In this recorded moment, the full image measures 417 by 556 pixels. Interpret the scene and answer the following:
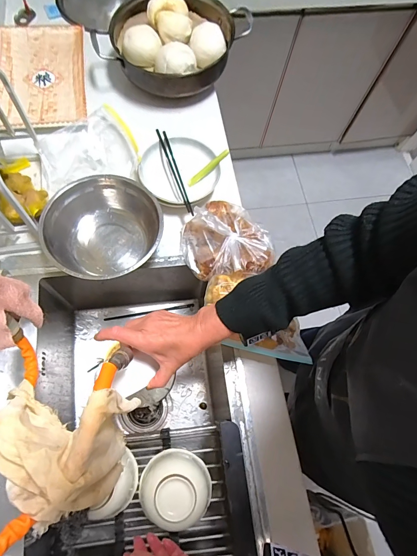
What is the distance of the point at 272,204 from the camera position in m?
1.703

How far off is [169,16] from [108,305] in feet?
2.320

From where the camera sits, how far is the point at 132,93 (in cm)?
83.3

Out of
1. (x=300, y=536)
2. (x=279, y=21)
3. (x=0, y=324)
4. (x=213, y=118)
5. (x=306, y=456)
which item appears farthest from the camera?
(x=279, y=21)

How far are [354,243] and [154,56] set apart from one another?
26.76 inches

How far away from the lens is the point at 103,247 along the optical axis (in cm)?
65.3

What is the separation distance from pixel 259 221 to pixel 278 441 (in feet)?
4.057

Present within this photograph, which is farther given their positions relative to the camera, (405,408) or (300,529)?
(300,529)

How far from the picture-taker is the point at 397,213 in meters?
0.309

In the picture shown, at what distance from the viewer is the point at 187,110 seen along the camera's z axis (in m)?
0.844

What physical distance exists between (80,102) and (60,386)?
0.682 m

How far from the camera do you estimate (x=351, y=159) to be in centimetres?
191.0

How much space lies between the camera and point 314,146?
6.004ft

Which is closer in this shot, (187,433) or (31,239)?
(187,433)

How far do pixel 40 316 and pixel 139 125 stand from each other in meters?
0.633

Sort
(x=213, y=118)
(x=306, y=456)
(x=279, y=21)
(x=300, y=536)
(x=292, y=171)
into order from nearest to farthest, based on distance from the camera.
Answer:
1. (x=300, y=536)
2. (x=306, y=456)
3. (x=213, y=118)
4. (x=279, y=21)
5. (x=292, y=171)

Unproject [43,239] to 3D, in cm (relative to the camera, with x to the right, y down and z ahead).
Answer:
(-30.5, -6.8, 56.0)

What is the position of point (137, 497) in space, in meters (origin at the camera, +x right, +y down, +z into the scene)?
(-0.136, 0.416, 0.536)

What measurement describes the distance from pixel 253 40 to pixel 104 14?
0.595m

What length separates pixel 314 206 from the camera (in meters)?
1.725

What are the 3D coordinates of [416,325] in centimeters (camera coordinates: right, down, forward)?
(14.5, 3.5, 22.4)

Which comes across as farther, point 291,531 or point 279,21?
point 279,21

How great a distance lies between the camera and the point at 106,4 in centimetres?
93.0
